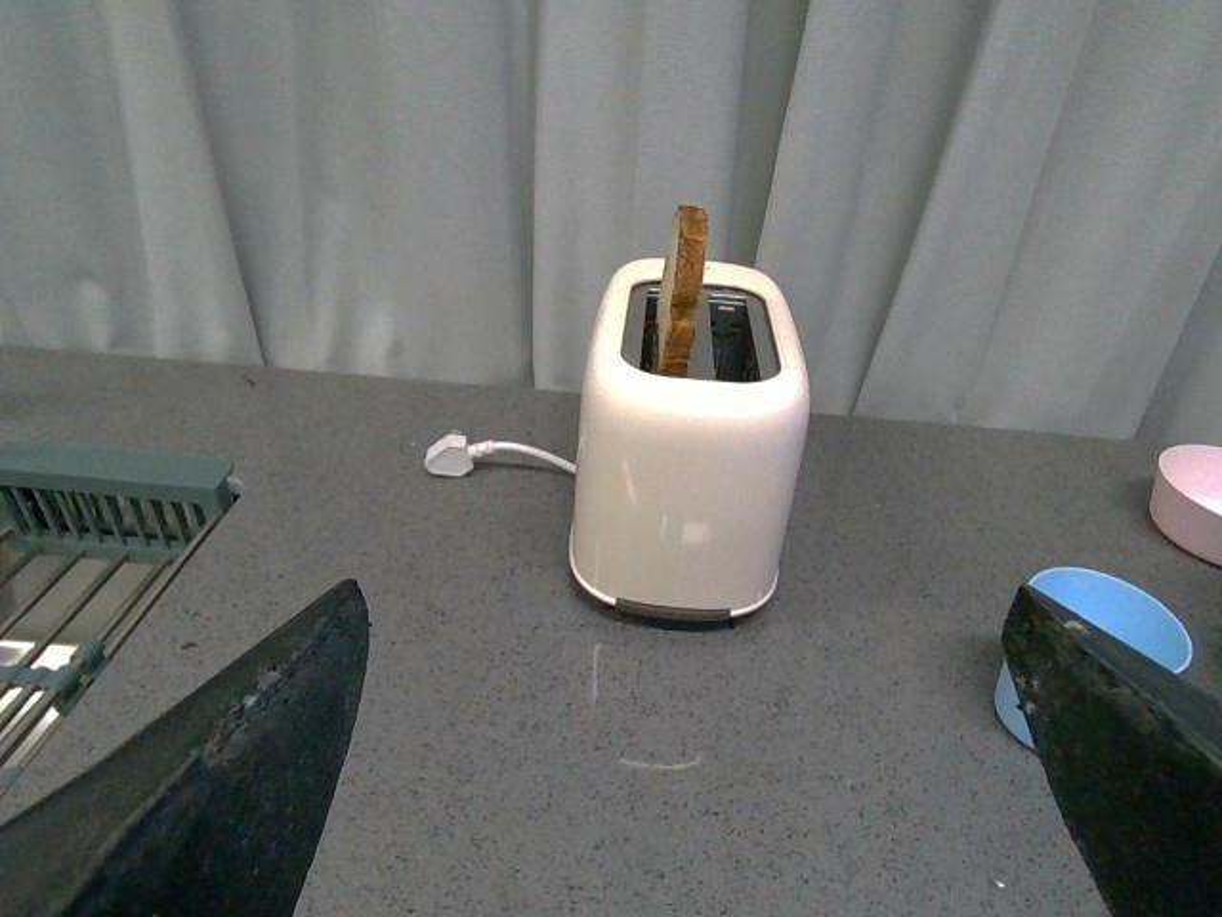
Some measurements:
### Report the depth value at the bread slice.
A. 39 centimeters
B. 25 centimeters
A.

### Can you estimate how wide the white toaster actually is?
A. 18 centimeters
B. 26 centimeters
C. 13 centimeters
C.

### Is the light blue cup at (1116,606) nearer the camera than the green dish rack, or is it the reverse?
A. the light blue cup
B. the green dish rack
A.

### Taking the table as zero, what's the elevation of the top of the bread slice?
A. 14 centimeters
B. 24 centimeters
B.

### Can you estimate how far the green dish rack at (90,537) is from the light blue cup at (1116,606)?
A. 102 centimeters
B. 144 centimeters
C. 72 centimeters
C.

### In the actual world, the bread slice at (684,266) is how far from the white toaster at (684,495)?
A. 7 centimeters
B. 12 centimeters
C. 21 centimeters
B.

